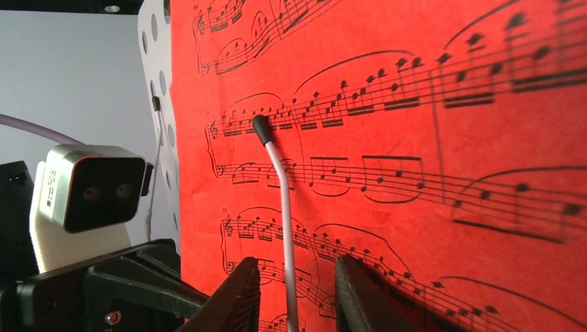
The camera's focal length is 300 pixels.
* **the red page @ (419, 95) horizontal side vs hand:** right
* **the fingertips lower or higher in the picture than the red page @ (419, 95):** lower
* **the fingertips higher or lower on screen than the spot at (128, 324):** higher
